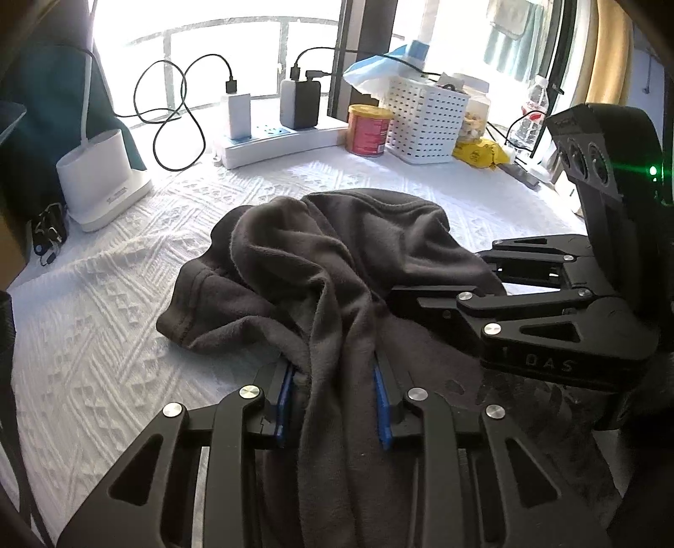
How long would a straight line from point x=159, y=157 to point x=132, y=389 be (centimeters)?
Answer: About 31.5 cm
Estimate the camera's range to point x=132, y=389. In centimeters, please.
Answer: About 10.0 cm
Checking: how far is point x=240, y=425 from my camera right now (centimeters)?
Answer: About 6.0 cm
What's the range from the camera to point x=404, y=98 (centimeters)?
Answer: About 26.3 cm
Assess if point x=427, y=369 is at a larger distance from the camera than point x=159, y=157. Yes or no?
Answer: No
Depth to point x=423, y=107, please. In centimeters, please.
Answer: About 25.0 cm
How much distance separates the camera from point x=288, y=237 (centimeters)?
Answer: About 11.1 cm
